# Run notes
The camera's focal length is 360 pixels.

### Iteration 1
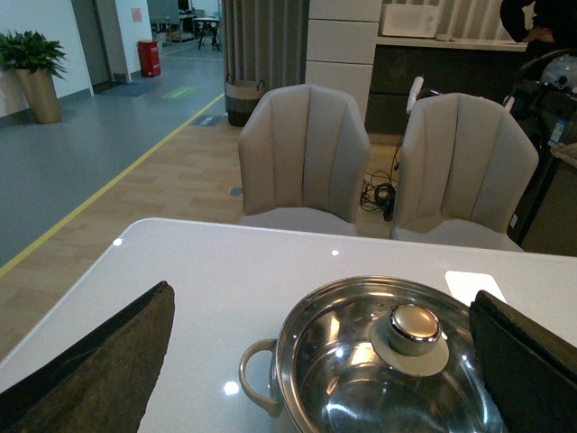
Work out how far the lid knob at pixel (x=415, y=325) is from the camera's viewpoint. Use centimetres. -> 30.8
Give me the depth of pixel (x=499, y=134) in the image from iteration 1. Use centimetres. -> 124.0

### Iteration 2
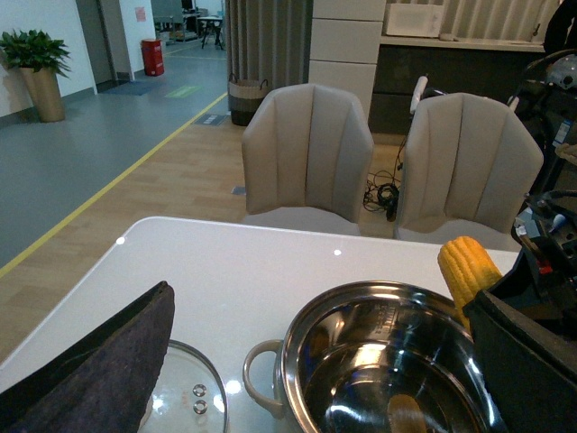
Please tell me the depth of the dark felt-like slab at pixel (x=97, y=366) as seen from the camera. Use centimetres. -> 6.8
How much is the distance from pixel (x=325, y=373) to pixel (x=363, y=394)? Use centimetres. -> 5.2
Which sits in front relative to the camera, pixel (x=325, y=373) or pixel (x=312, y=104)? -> pixel (x=325, y=373)

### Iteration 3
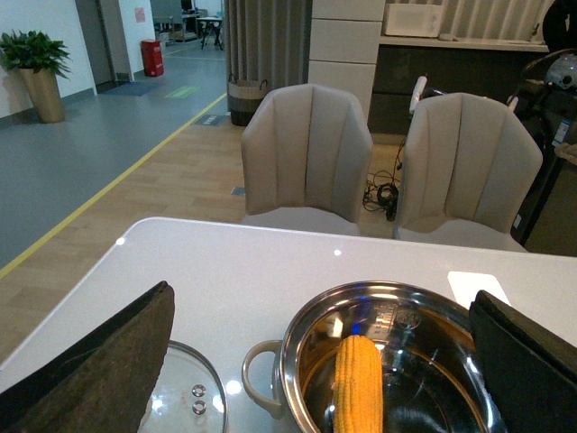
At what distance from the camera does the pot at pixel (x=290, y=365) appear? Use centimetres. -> 34.4
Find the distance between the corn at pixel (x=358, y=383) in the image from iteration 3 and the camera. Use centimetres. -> 35.4
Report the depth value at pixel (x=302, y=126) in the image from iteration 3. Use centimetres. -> 136.7
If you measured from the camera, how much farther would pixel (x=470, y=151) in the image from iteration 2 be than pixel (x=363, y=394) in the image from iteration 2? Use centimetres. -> 85.5
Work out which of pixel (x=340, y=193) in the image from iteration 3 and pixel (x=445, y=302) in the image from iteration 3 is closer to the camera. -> pixel (x=445, y=302) in the image from iteration 3
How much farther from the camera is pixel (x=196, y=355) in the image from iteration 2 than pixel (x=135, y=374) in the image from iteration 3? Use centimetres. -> 41.9
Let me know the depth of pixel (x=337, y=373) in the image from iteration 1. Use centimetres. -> 42.5
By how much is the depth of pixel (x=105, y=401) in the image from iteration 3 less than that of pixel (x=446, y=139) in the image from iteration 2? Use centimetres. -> 119.4
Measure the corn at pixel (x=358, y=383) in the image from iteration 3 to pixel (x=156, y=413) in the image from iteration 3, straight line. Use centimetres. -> 25.4
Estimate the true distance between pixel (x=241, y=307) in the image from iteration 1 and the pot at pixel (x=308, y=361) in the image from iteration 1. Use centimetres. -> 22.2
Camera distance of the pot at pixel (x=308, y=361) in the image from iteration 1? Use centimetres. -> 40.0
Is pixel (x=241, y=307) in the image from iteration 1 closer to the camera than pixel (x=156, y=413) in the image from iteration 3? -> no
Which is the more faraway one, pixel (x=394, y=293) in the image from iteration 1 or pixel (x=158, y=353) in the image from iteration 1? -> pixel (x=394, y=293) in the image from iteration 1
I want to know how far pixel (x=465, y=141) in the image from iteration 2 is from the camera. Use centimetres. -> 126.6
